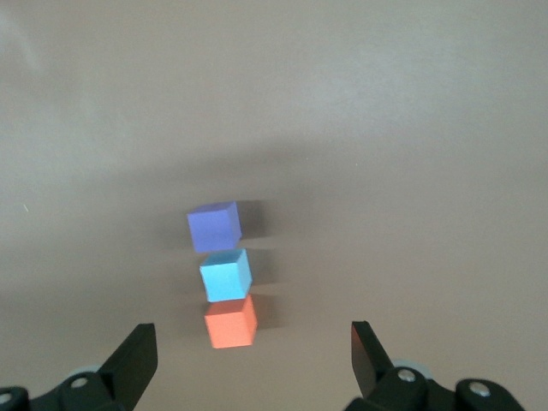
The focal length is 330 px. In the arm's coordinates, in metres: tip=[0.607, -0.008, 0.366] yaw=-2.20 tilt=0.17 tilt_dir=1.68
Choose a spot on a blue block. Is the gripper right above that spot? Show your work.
Blue block: pixel (225, 270)
Where the gripper would land: (297, 189)
Error right in the picture ≈ -0.106 m
Error up in the picture ≈ -0.114 m
Picture right, in the arm's axes = (cos(yaw), sin(yaw)) = (cos(-2.20), sin(-2.20)) = (-0.589, -0.808)
Picture up, in the arm's axes = (-sin(yaw), cos(yaw)) = (0.808, -0.589)
Move = error right × picture right + error up × picture up = -0.106 × (-0.589, -0.808) + (-0.114) × (0.808, -0.589) = (-0.030, 0.153) m
Target = tip + move = (0.607, -0.008) + (-0.030, 0.153) = (0.577, 0.145) m
Length of the move = √((-0.030)² + 0.153²) = 0.156 m
Lined up (within 0.02 m)? 0.156 ≥ 0.02, so no
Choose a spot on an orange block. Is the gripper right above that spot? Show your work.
Orange block: pixel (231, 320)
Where the gripper would land: (297, 189)
Error right in the picture ≈ -0.100 m
Error up in the picture ≈ -0.200 m
Picture right, in the arm's axes = (cos(yaw), sin(yaw)) = (cos(-2.20), sin(-2.20)) = (-0.589, -0.808)
Picture up, in the arm's axes = (-sin(yaw), cos(yaw)) = (0.808, -0.589)
Move = error right × picture right + error up × picture up = -0.100 × (-0.589, -0.808) + (-0.200) × (0.808, -0.589) = (-0.103, 0.199) m
Target = tip + move = (0.607, -0.008) + (-0.103, 0.199) = (0.504, 0.191) m
Length of the move = √((-0.103)² + 0.199²) = 0.224 m
Lined up (within 0.02 m)? 0.224 ≥ 0.02, so no
